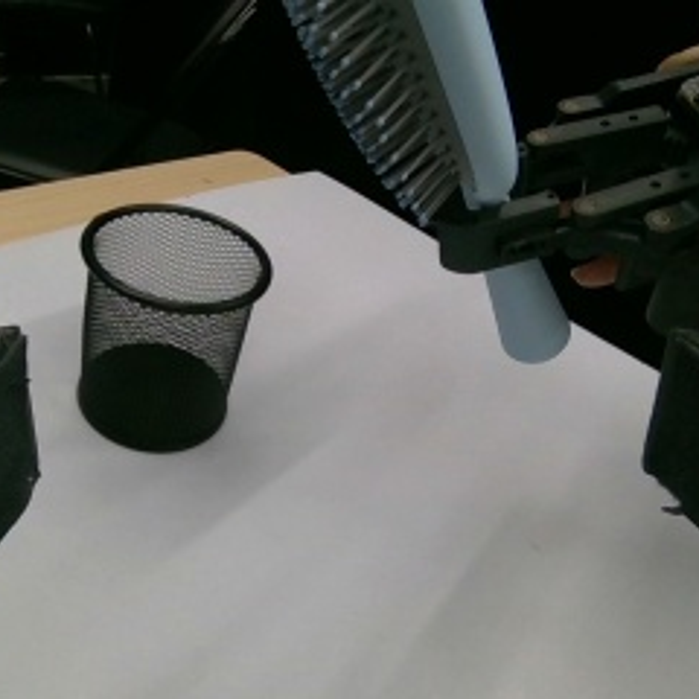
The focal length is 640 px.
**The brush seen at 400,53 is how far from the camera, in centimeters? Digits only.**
16.1

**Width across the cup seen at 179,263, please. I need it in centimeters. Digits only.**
7.5

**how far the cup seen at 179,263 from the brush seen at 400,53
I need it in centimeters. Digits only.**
21.1

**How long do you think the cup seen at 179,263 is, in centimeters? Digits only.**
12.8

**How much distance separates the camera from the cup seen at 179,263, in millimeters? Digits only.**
349

